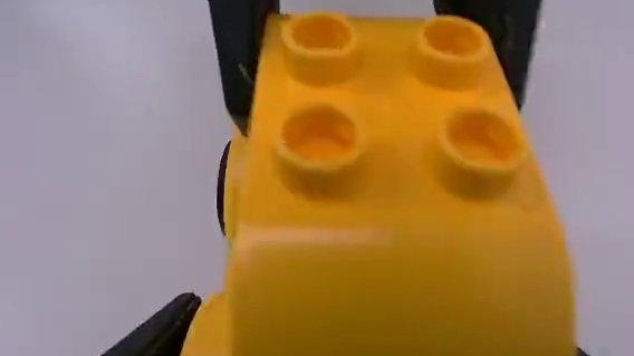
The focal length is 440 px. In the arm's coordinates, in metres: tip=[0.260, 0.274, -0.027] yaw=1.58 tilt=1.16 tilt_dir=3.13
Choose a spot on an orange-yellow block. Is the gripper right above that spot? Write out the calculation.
Orange-yellow block: at (402, 289)
Spot straight below the gripper: (343, 316)
Offset right in the picture ≈ 0.004 m
Offset up in the picture ≈ -0.017 m, after correcting for the viewing angle (in raw pixels, the point is above the landing spot)
Picture right, in the arm's axes = (cos(yaw), sin(yaw)) = (cos(1.58), sin(1.58)) = (-0.009, 1.000)
Picture up, in the arm's axes = (-sin(yaw), cos(yaw)) = (-1.000, -0.009)
Move = offset right × picture right + offset up × picture up = 0.004 × (-0.009, 1.000) + (-0.017) × (-1.000, -0.009) = (0.017, 0.004) m
New position = tip + move = (0.260, 0.274) + (0.017, 0.004) = (0.277, 0.278) m
Distance to move = √(0.017² + 0.004²) = 0.017 m
Lined up (within 0.02 m)? 0.017 < 0.02, so yes
